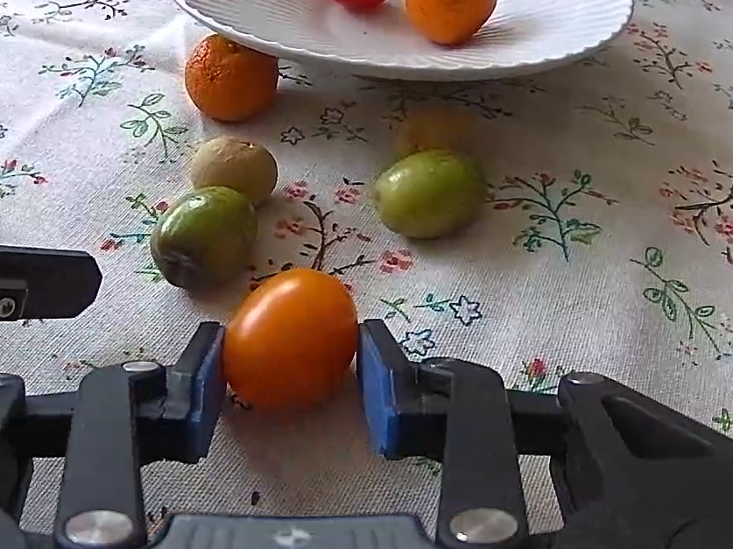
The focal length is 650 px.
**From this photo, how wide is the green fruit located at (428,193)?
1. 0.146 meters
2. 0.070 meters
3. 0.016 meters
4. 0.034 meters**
4

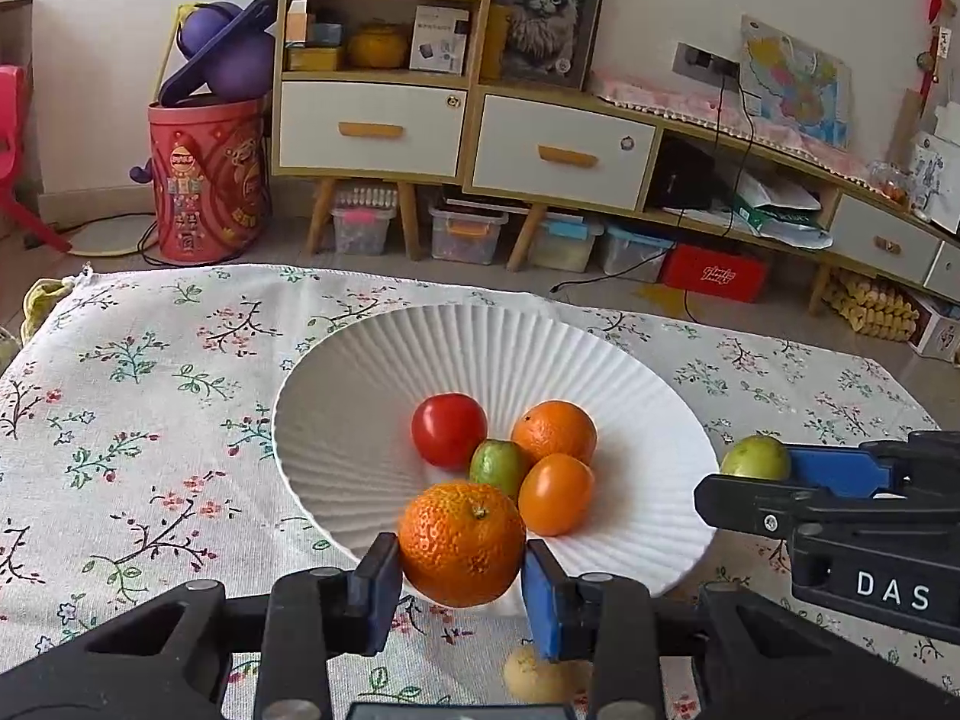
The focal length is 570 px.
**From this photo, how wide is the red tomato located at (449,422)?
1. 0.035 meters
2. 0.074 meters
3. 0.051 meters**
1

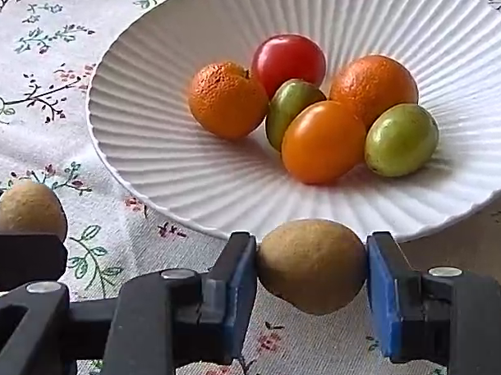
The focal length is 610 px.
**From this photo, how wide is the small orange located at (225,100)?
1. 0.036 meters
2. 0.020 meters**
1

